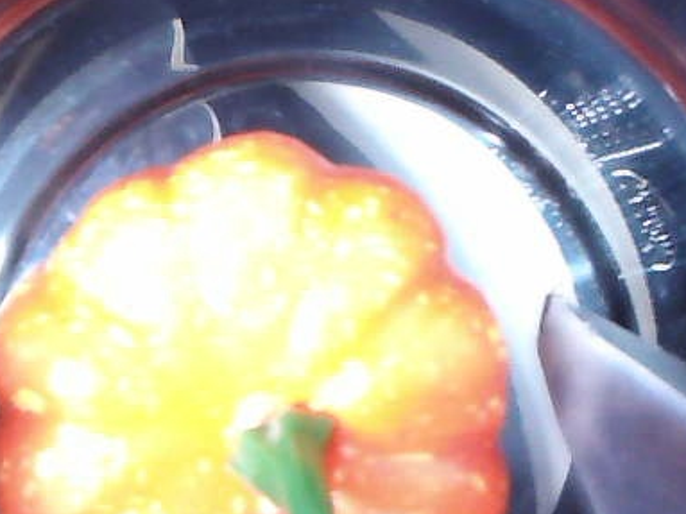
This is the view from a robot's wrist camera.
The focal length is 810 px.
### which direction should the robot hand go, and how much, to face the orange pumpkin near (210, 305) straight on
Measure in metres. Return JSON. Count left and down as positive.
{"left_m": 0.007, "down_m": -0.017}

